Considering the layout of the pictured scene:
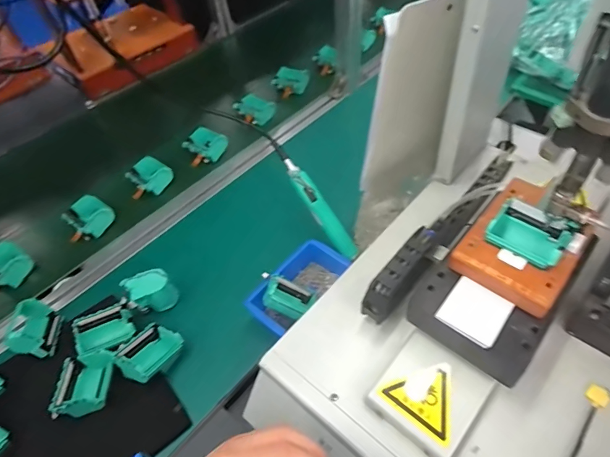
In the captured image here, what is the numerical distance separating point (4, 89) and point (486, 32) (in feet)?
3.058

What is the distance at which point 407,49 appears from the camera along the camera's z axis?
1.562 ft

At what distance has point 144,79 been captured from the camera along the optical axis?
1083mm

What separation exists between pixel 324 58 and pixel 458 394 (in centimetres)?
91.2

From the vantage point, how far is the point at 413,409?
391 mm

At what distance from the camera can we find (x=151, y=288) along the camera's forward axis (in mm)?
598

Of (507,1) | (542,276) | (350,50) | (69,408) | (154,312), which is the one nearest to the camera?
(542,276)

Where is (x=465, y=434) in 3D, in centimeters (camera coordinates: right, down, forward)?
(14.9, 19.1, 37.8)

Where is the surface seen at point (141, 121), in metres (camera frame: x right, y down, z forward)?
(-0.399, -0.264, 1.052)

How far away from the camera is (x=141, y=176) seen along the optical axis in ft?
2.681

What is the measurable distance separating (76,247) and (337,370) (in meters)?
0.559

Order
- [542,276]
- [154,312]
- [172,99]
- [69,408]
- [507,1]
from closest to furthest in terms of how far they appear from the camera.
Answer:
[542,276], [507,1], [69,408], [154,312], [172,99]

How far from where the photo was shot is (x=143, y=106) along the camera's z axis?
1.059 m

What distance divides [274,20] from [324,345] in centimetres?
107.6

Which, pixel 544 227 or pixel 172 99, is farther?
pixel 172 99

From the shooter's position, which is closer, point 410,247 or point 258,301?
point 410,247

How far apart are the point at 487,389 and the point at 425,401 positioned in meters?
0.063

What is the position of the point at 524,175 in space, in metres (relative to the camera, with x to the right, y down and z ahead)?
(0.324, -0.078, 0.596)

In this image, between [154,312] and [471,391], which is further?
[154,312]

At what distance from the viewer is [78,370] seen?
1.878ft

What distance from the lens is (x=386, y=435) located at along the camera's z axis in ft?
1.310

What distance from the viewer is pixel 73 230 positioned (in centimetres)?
76.9

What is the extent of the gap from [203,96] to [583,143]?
38.95 inches
